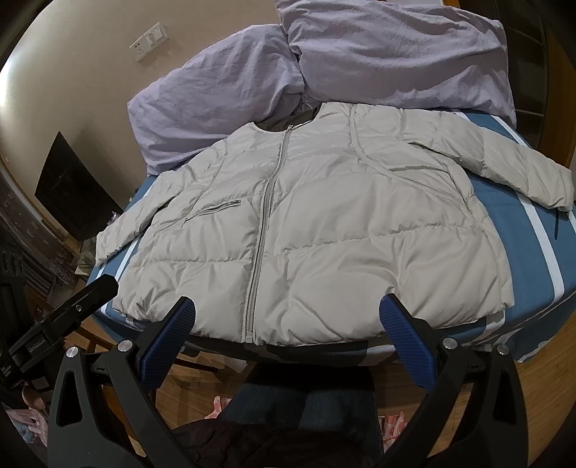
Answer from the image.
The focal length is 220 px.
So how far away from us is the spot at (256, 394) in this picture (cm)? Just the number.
32.3
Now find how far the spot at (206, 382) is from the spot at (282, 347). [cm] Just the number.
107.8
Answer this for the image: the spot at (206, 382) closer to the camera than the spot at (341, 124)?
No.
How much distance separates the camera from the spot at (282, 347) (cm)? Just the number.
18.1
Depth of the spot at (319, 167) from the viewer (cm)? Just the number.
28.5
